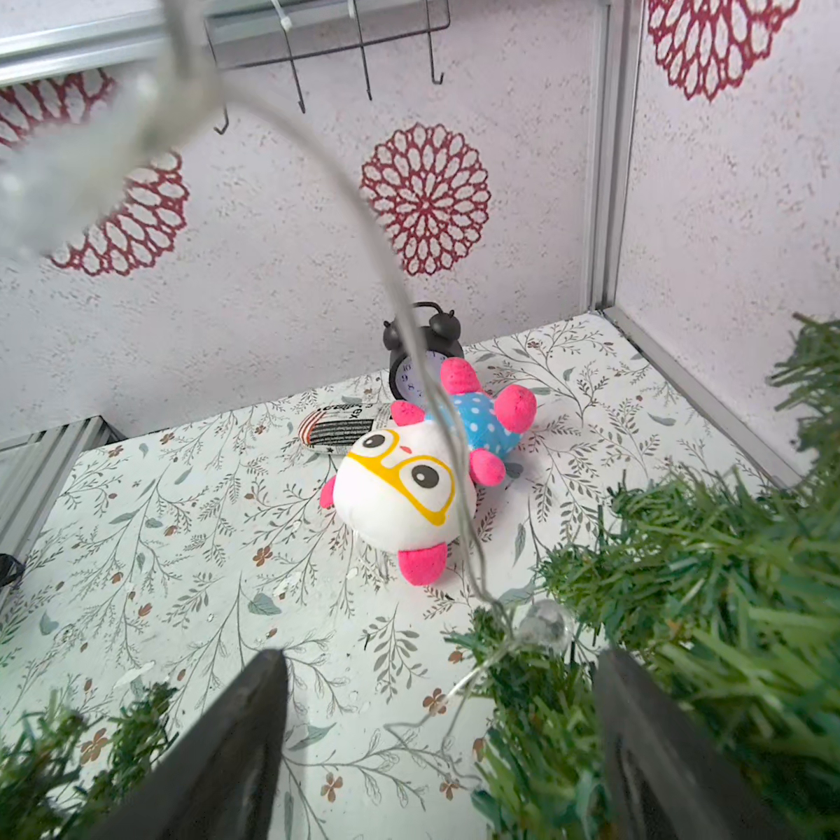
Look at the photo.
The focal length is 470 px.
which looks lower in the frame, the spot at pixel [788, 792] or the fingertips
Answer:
The spot at pixel [788, 792]
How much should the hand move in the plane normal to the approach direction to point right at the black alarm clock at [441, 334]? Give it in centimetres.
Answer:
Left by 0.5 centimetres, down by 7.2 centimetres
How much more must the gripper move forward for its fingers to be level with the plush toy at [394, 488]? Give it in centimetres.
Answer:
24.6 centimetres
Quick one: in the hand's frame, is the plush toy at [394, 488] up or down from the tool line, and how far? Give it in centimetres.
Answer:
Down by 13.0 centimetres
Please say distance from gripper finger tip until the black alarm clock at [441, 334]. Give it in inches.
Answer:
17.3 inches
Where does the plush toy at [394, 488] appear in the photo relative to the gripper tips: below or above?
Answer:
Above
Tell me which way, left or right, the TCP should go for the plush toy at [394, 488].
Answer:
Left
